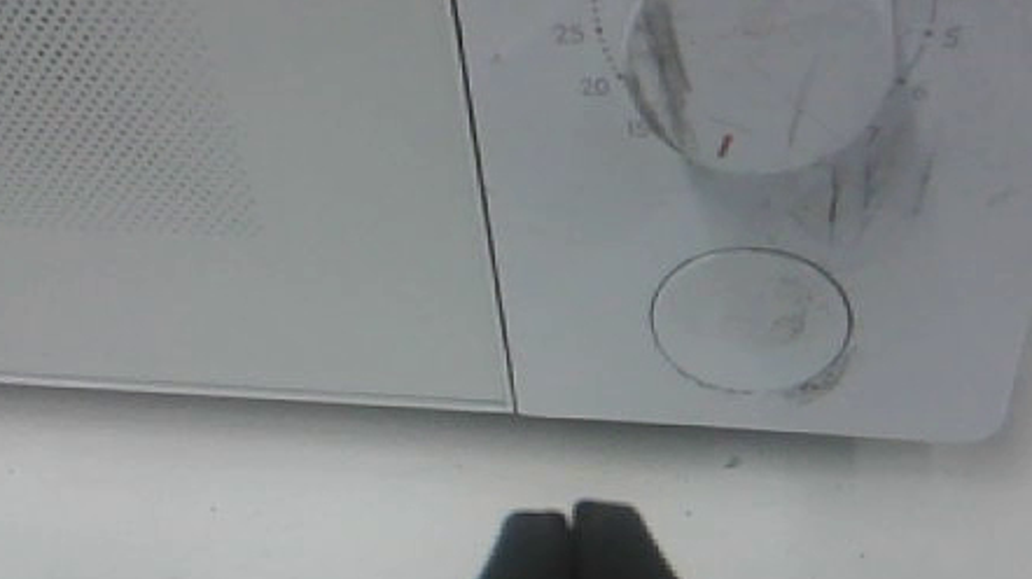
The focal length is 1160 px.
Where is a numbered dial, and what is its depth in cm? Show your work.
Location: (759, 47)
Edge pixels: (629, 28), (893, 28)
Span in the image = 893 - 629 = 264 px
Actual span ~ 3.5 cm
Depth = focal length * actual span / span in the image = 1160 * 3.5 / 264 = 15.4 cm
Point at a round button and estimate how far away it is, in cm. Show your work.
Location: (748, 321)
Edge pixels: (652, 322), (851, 322)
Span in the image = 851 - 652 = 199 px
Actual span ~ 3.5 cm
Depth = focal length * actual span / span in the image = 1160 * 3.5 / 199 = 20.4 cm
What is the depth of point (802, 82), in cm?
15.9
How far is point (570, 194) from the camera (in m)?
0.199
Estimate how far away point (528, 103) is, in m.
0.188
